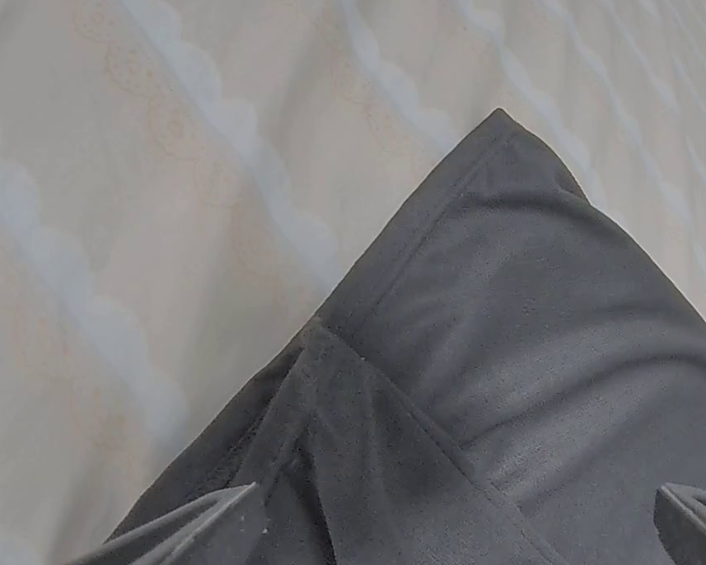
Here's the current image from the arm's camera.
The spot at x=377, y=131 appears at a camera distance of 0.18 metres.
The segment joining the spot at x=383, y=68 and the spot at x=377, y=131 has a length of 0.03 metres.
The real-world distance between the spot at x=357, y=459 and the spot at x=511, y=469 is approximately 0.07 metres.
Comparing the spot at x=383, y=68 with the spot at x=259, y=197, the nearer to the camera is the spot at x=259, y=197.
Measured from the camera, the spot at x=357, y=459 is 0.14 metres away.
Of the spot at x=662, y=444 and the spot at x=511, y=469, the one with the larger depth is the spot at x=662, y=444.
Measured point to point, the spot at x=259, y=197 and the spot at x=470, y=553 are 0.16 metres apart.
